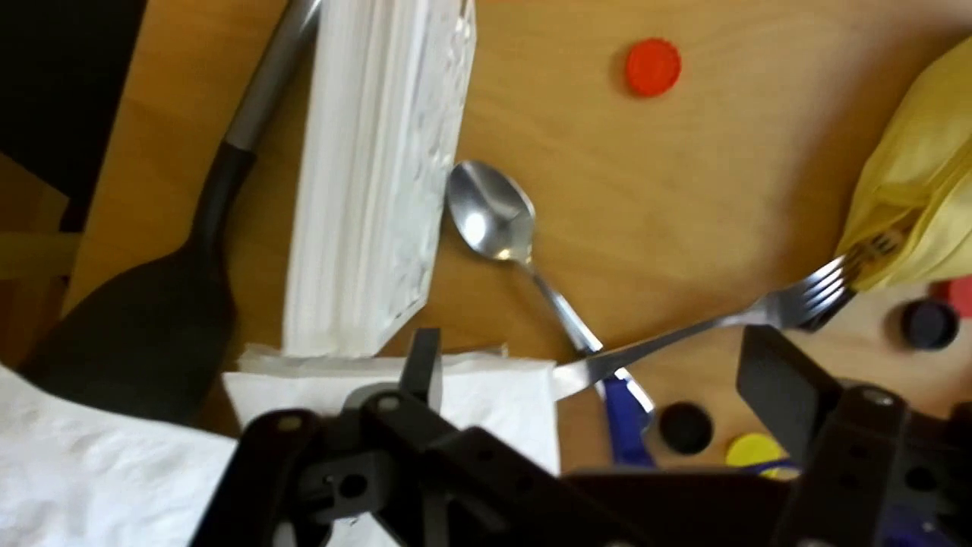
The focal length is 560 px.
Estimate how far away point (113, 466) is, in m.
0.279
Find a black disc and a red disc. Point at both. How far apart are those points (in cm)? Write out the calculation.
Black disc: at (686, 428), depth ≈ 33.8 cm
Red disc: at (653, 67), depth ≈ 32.8 cm
Offset in the image plane ≈ 21.7 cm
Depth offset = 33.8 − 32.8 = 1.0 cm
Distance = √(offset in the image plane² + depth offset²) = √(21.7² + 1.0²) = 21.7 cm
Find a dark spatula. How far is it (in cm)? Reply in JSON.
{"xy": [167, 327], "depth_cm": 31.1}
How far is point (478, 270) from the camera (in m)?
0.336
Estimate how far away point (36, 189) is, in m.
1.046
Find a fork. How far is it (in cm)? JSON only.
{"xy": [683, 333], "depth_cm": 33.6}
